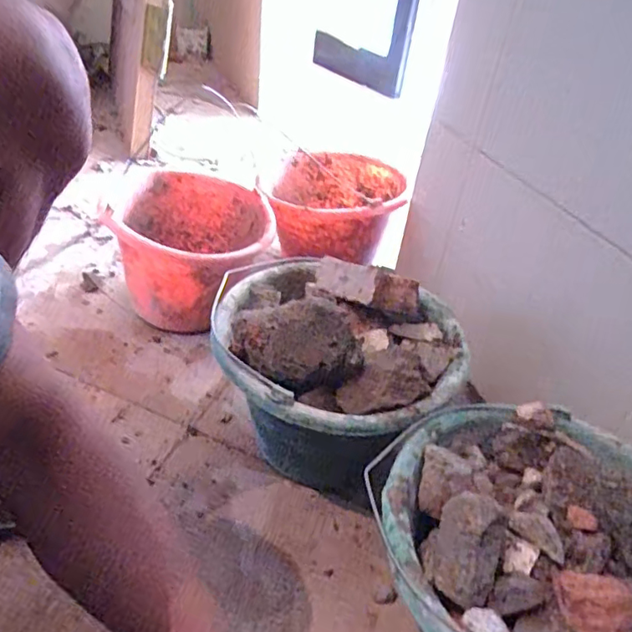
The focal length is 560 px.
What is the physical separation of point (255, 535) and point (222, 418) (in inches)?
6.30

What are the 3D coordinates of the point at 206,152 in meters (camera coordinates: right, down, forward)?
(-0.239, -0.355, 1.207)

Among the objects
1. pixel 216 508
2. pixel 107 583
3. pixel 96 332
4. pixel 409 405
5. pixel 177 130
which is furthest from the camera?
pixel 177 130

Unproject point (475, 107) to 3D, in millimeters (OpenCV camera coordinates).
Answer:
(128, -168, 448)

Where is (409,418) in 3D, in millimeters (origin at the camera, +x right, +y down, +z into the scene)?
(84, 92, 499)

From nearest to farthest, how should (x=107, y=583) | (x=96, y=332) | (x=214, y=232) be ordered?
(x=107, y=583)
(x=96, y=332)
(x=214, y=232)

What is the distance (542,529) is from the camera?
40.5 cm

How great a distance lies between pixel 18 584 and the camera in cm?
50.8

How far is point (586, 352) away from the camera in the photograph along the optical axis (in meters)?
0.66

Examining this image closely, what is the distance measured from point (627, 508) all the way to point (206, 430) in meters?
0.44

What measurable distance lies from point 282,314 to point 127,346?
1.097ft

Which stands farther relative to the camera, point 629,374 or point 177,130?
point 177,130

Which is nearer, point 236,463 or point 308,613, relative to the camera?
point 308,613

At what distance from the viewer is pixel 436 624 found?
0.36 metres

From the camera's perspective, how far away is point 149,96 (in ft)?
3.49

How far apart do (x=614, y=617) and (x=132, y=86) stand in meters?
1.09

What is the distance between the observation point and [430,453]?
1.551 feet

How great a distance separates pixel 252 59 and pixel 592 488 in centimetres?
117.9

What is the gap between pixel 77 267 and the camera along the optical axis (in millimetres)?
862

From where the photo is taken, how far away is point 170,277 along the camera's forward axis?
2.261ft

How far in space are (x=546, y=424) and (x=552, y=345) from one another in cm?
23.2

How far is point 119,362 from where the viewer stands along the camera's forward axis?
73.7 centimetres

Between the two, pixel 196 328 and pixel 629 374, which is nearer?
pixel 629 374
